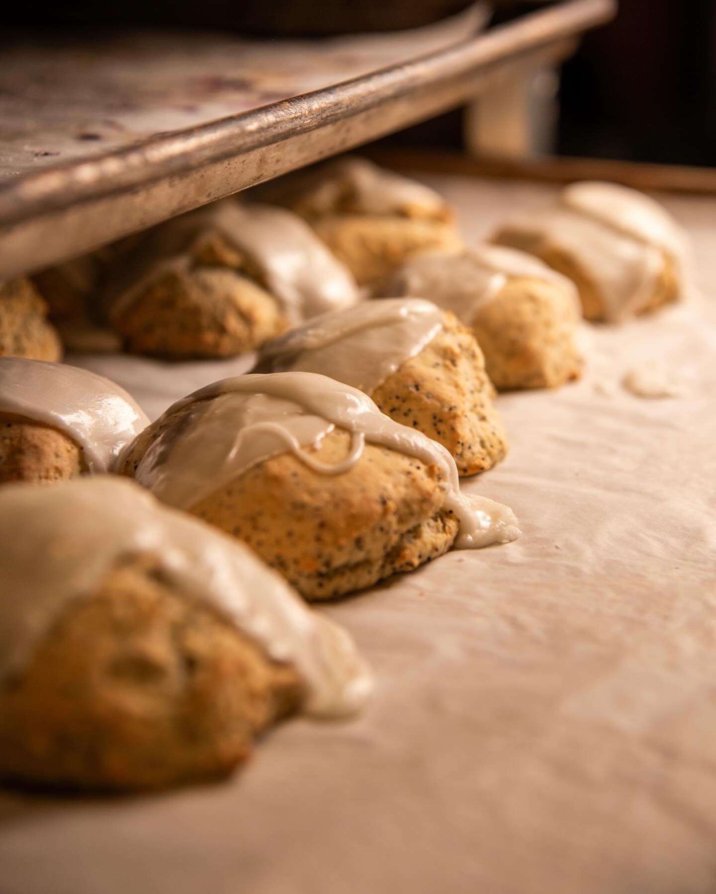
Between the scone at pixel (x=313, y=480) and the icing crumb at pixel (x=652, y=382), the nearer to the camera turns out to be the scone.
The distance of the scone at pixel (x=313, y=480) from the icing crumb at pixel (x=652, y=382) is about 21.0 cm.
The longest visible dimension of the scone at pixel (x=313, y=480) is 10.7 cm.
